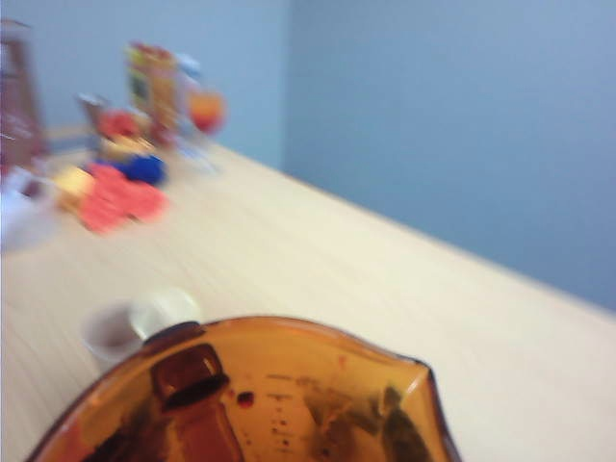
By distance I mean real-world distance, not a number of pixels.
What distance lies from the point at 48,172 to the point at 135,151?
0.696 ft

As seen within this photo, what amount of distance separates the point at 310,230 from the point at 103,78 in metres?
1.157

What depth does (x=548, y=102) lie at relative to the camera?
1401 millimetres

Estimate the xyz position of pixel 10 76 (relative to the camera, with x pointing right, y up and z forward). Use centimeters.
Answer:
(-47.9, 24.2, 69.1)

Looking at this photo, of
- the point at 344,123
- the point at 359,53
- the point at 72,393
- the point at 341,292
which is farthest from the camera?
the point at 344,123

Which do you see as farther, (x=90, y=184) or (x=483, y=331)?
(x=90, y=184)

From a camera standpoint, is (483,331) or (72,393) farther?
(483,331)

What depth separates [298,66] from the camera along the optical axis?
2329 mm

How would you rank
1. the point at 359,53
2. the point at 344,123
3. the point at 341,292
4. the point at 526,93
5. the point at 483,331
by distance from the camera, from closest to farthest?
the point at 483,331 → the point at 341,292 → the point at 526,93 → the point at 359,53 → the point at 344,123

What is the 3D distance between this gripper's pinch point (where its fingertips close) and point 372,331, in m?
0.470

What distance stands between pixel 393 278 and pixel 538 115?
1.089 metres

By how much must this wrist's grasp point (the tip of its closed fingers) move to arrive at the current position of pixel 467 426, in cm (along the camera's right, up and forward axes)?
(16.1, -15.8, 33.8)

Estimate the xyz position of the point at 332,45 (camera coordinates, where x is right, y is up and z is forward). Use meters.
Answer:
(0.091, 0.880, 2.101)

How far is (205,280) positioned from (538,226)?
129.1 cm

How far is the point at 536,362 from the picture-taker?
51.6 centimetres

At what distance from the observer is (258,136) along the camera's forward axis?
2.354 metres

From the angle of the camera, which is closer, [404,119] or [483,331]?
[483,331]

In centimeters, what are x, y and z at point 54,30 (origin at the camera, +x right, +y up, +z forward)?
(-78.6, 60.5, 132.9)

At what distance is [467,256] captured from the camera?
28.25 inches

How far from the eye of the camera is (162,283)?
24.30 inches

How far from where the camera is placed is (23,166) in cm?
75.3

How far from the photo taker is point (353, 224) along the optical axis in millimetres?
799

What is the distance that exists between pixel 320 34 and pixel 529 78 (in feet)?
3.539

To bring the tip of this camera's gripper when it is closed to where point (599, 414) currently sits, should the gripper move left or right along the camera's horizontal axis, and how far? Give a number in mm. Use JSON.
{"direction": "right", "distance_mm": 305}

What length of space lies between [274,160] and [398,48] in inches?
39.23

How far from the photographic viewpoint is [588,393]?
0.478m

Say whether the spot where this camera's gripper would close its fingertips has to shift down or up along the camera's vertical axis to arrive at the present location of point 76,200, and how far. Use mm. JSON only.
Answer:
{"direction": "up", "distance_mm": 88}
